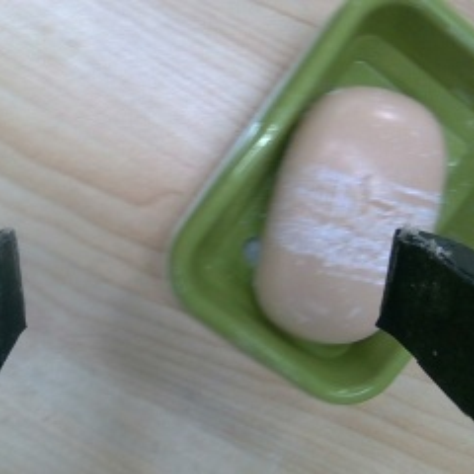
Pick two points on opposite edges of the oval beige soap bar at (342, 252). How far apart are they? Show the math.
Actual size ≈ 8.8 cm
Edge pixels: (319, 340), (385, 90)
Apparent size = √((385 - 319)² + (340 - 90)²) = 259 px
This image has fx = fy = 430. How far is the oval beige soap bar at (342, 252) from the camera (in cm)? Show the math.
Distance from the camera = focal length · actual size / apparent size = 430 · 8.8 / 259 = 14.6 cm
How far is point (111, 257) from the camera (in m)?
0.178
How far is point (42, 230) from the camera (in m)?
0.176
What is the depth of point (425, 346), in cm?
8.3
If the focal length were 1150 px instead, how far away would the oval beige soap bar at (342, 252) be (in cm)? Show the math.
Distance from the camera = focal length · actual size / apparent size = 1150 · 8.8 / 259 = 39.1 cm
